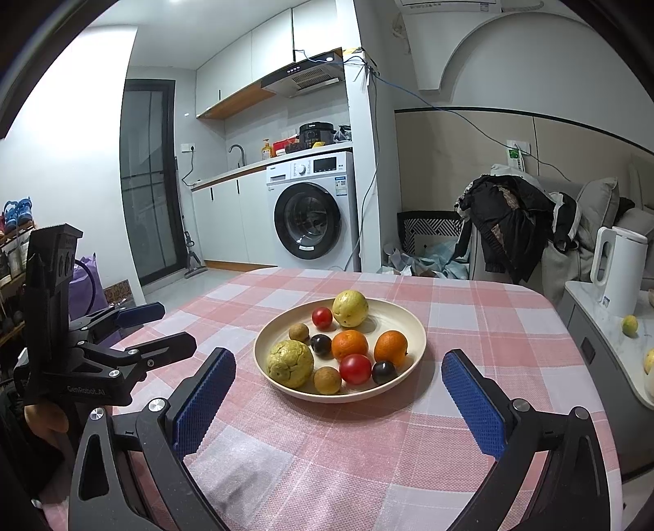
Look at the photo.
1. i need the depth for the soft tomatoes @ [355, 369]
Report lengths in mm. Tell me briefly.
About 222 mm from the camera.
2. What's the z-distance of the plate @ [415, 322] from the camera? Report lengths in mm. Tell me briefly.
Somewhere near 288 mm.
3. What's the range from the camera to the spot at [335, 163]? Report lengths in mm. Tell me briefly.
Depth: 1274 mm.
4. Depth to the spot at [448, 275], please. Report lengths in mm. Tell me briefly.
1446 mm, roughly.
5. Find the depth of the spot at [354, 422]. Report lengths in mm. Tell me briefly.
About 190 mm from the camera.
